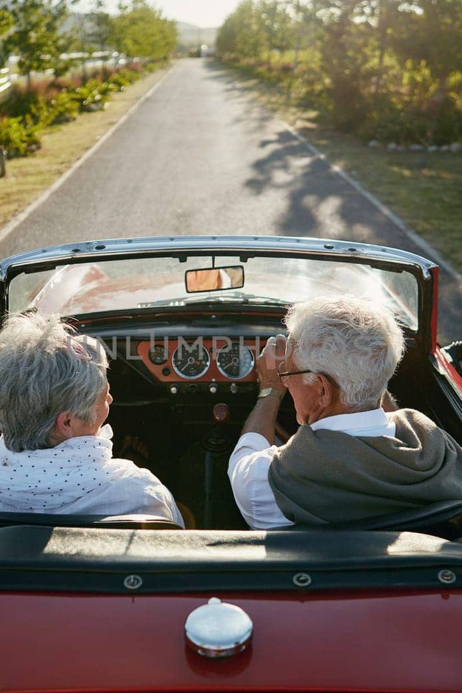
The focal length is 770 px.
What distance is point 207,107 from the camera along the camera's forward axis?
28887mm

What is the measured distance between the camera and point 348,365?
7.21ft

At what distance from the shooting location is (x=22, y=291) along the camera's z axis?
3.26 m

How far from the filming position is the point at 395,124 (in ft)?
63.0

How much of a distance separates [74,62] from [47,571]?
97.3 feet

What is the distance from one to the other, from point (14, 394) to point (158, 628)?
30.7 inches

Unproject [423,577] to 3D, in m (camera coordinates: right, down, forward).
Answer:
(0.45, 0.54, 1.83)

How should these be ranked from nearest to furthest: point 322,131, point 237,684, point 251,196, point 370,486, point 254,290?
point 237,684 → point 370,486 → point 254,290 → point 251,196 → point 322,131

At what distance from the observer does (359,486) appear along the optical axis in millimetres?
2074

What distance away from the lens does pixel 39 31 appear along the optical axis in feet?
74.2

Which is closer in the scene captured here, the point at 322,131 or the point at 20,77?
the point at 322,131

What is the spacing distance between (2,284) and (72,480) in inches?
49.4

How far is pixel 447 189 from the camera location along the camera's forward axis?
13.9 m

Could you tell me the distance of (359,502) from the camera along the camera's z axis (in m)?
2.09

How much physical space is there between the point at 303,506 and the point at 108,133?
20270mm

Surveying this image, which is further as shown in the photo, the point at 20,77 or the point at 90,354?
the point at 20,77

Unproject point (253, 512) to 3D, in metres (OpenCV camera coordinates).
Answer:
(0.07, 0.49, 2.28)

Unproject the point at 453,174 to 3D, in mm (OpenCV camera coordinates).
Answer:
(4405, -3407, 15451)

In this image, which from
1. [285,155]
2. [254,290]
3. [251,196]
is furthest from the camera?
[285,155]

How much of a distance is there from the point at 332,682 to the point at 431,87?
22.2 meters

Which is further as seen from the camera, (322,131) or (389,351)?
(322,131)

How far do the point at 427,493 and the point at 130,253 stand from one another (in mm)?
1716

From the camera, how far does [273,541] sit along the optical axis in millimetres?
1891
